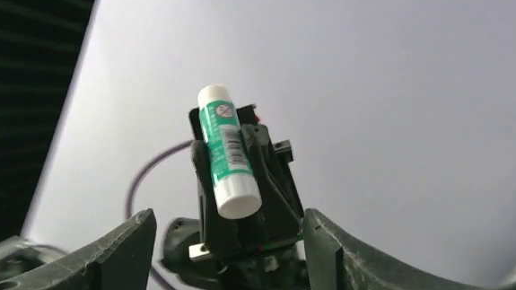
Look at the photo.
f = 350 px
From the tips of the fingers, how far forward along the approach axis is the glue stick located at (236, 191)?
0.4 inches

